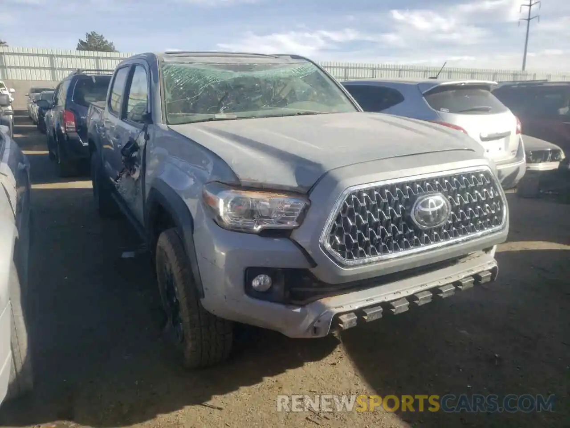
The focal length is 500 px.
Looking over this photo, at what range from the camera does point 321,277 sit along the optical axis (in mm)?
2498

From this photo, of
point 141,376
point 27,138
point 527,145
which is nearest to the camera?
point 141,376

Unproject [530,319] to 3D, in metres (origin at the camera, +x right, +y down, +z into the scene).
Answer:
(1.82, 0.79, 3.71)

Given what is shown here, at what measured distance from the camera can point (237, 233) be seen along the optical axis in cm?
249

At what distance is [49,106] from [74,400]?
879cm

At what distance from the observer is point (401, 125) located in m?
3.53

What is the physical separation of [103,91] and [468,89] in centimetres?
617

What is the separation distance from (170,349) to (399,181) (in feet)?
6.24

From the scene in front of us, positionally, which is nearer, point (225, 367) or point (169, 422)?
point (169, 422)

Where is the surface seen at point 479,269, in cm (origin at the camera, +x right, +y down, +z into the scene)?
(117, 33, 299)

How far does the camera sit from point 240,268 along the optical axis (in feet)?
8.10

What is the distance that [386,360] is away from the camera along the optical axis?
322cm

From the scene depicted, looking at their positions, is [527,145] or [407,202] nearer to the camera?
[407,202]

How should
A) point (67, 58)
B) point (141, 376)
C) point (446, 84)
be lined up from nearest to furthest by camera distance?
point (141, 376) → point (446, 84) → point (67, 58)

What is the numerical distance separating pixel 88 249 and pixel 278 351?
2.89 meters

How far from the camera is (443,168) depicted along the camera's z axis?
2.79 metres

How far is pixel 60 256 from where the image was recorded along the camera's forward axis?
16.9 feet

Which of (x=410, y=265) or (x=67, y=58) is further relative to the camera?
(x=67, y=58)

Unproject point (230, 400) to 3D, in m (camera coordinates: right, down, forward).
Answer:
(-0.31, 1.07, 2.86)

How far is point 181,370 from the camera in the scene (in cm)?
312

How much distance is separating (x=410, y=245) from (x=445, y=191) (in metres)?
0.37

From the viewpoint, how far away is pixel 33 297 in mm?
4109

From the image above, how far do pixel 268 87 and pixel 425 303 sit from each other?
7.33 ft
